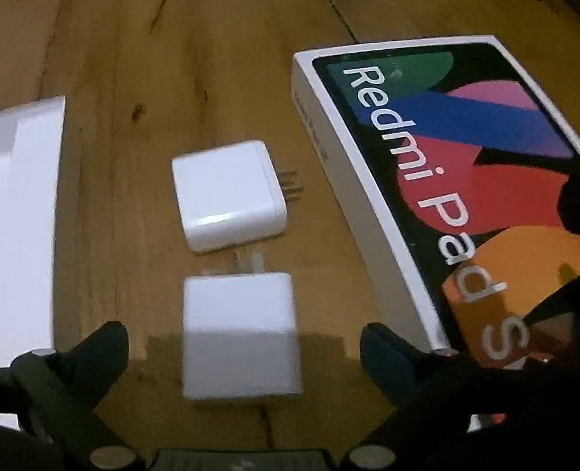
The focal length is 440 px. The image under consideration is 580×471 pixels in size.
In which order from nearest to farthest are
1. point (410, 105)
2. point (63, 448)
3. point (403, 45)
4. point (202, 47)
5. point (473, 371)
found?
point (63, 448)
point (473, 371)
point (410, 105)
point (403, 45)
point (202, 47)

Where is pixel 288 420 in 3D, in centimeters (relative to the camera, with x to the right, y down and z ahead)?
(0.1, 8.9, 20.3)

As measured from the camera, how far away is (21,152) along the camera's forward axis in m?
0.236

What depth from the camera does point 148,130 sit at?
289 millimetres

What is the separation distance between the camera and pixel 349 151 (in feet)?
0.771

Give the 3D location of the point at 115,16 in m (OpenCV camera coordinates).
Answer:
(-0.160, -0.208, 0.362)

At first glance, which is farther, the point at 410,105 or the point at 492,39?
the point at 492,39

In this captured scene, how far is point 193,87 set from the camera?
313 millimetres

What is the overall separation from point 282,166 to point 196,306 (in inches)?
4.58

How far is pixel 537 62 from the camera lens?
1.233 ft

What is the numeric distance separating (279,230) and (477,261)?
10.6 cm

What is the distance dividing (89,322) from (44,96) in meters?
0.200

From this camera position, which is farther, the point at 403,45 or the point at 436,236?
the point at 403,45

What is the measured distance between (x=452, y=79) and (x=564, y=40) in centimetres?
28.7

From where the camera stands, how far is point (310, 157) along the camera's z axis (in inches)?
11.21

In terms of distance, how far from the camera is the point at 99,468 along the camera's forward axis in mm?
58

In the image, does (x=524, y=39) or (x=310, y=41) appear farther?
(x=524, y=39)

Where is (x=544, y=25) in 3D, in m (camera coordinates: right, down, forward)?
(0.308, -0.243, 0.422)

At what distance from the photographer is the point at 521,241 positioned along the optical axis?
211 mm

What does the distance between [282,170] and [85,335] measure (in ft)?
0.503

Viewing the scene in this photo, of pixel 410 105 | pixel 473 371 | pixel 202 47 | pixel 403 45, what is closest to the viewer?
pixel 473 371

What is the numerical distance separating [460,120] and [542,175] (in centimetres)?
6.1

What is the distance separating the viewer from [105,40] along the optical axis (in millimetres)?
341
